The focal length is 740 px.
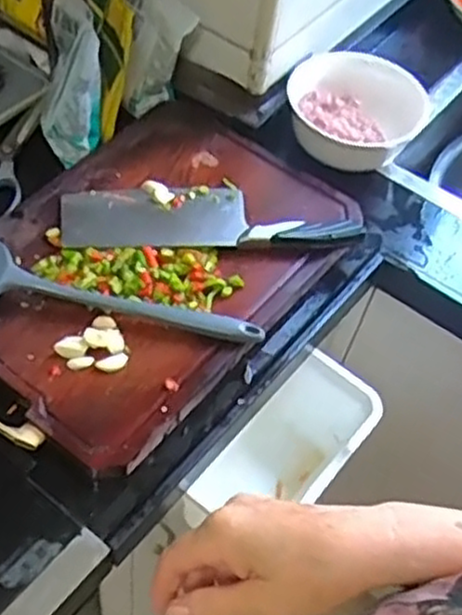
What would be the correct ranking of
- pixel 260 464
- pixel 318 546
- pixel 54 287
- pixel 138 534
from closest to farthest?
1. pixel 318 546
2. pixel 138 534
3. pixel 54 287
4. pixel 260 464

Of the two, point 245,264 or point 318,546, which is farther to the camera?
point 245,264

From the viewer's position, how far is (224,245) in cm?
72.7

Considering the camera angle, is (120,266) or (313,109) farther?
(313,109)

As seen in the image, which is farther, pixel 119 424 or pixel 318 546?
pixel 119 424

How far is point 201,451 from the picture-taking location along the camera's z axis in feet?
2.057

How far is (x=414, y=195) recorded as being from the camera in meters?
0.855

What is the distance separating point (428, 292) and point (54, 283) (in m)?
0.374

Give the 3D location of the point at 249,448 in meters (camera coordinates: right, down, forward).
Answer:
(0.021, 0.158, 0.823)

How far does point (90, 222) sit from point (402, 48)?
22.81 inches

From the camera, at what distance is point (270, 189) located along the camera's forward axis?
2.574 ft

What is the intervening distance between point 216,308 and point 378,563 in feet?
1.164

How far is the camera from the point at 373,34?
1070 millimetres

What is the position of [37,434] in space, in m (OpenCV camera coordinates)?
(-0.159, 0.104, 0.594)

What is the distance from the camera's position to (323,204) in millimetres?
779

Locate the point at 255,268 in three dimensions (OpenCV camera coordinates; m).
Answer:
(0.022, -0.037, 0.720)

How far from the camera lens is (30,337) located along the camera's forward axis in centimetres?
64.9

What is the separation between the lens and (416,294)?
2.557 feet

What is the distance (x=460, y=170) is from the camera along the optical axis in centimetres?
111.1

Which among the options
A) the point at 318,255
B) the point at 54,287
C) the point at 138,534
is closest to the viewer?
the point at 138,534

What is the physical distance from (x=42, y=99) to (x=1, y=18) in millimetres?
116

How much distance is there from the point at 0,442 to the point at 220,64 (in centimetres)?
46.6
